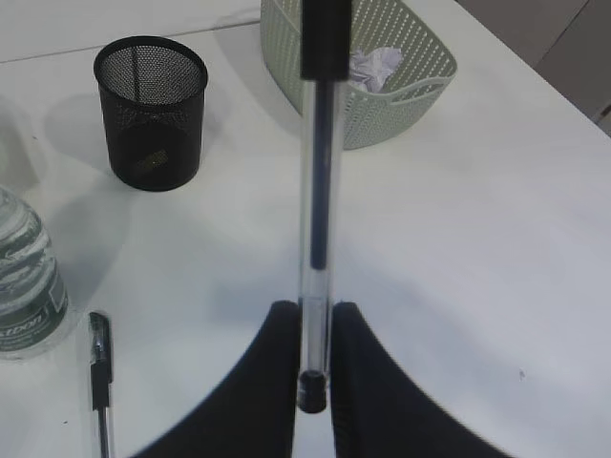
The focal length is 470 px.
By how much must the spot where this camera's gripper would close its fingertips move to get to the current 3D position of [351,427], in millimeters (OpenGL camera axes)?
(6, -7, 35)

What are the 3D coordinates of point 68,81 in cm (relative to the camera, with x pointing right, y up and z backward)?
(-23.7, 13.2, -47.3)

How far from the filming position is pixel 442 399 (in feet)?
1.23

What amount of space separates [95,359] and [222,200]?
0.17m

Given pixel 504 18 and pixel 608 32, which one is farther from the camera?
pixel 504 18

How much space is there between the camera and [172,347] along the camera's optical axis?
34.8 cm

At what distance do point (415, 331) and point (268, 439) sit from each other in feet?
1.18

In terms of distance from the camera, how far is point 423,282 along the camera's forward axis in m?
0.43

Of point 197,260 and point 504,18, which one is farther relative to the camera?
point 504,18

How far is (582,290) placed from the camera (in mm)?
475

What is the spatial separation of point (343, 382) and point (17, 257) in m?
0.21

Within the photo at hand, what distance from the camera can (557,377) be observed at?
411mm

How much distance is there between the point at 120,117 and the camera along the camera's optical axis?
1.165ft

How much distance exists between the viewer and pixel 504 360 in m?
0.41

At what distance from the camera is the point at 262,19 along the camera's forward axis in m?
0.52

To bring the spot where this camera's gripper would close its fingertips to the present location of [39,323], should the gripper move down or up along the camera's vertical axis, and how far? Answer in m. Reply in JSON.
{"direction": "down", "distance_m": 0.035}

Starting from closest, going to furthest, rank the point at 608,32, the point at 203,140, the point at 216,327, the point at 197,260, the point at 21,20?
the point at 216,327, the point at 197,260, the point at 203,140, the point at 21,20, the point at 608,32

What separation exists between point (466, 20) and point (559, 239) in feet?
1.33

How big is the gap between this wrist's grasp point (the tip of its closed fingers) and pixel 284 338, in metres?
0.03

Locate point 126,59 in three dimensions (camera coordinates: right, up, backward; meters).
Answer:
(-0.145, 0.124, -0.382)

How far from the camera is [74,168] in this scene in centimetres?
41.7

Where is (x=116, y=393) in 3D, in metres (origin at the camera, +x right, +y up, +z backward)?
(-0.128, -0.122, -0.322)

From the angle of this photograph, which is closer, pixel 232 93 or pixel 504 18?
pixel 232 93

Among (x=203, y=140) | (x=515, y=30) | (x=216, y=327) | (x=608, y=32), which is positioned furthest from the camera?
(x=515, y=30)

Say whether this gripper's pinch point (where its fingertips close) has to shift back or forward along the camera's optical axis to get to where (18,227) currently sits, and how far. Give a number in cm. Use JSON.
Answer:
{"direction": "forward", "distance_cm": 11.4}

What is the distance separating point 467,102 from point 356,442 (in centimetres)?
60.0

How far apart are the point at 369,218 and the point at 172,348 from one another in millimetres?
220
